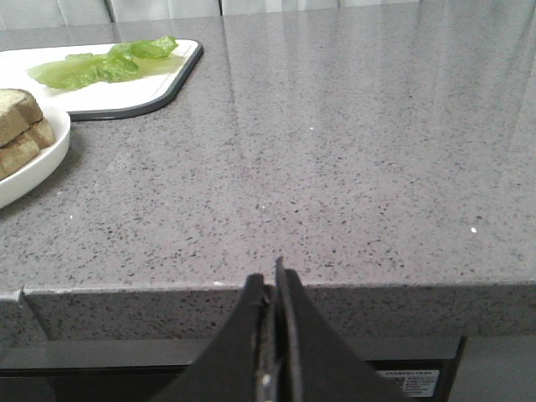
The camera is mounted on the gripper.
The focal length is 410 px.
Prompt: How far should you strafe to line up with the plate at (42, 167)?
Response: left by 150 mm

Prompt: With 300 mm more along my pointing direction, would I still be short of the plate at (42, 167)? Write 1 for yes and 0 for no.
Response: 0

